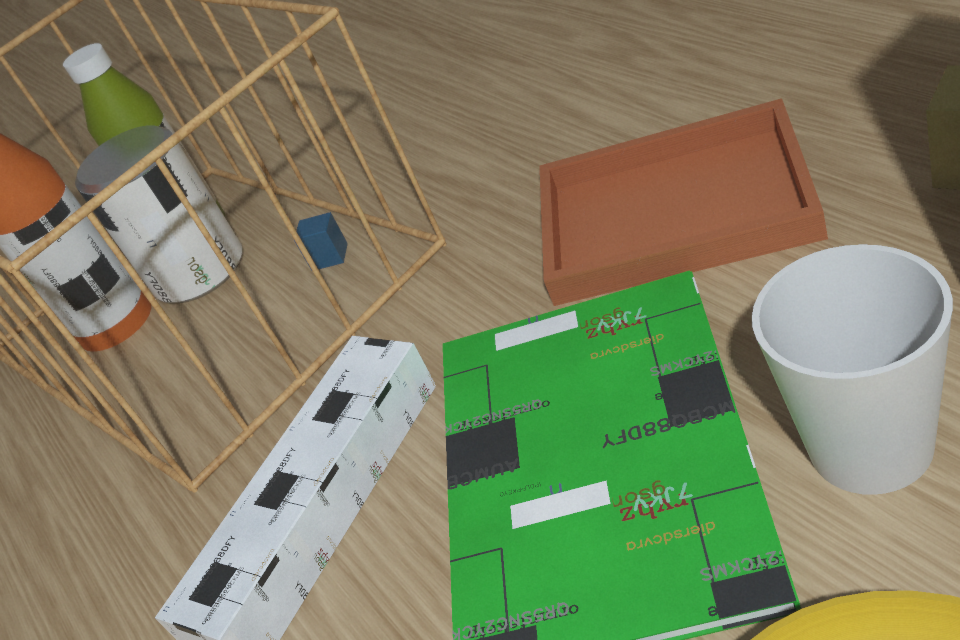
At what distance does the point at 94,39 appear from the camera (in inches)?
49.52

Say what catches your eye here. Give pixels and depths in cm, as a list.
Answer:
- book [605,478]: 51.7 cm
- cup [857,333]: 48.3 cm

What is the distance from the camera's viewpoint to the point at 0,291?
0.884 meters

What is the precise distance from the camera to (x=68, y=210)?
2.344 feet

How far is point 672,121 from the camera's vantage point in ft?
2.405

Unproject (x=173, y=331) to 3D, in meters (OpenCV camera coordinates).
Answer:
(-0.168, 0.006, 0.585)

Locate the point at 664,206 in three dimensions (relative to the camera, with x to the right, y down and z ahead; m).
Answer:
(0.115, -0.070, 0.664)

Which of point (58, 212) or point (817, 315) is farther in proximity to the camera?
point (58, 212)

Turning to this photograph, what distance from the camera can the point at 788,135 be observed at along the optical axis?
644 mm

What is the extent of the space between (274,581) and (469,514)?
100 mm

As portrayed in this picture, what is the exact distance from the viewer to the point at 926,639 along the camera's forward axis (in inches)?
15.57

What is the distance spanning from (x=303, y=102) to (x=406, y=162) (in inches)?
3.52

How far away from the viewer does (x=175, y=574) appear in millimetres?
581

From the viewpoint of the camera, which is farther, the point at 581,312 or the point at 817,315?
the point at 581,312

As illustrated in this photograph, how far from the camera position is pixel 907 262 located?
44.4 centimetres

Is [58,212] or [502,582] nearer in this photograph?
[502,582]

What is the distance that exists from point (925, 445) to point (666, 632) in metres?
0.136

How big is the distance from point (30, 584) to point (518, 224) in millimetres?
368
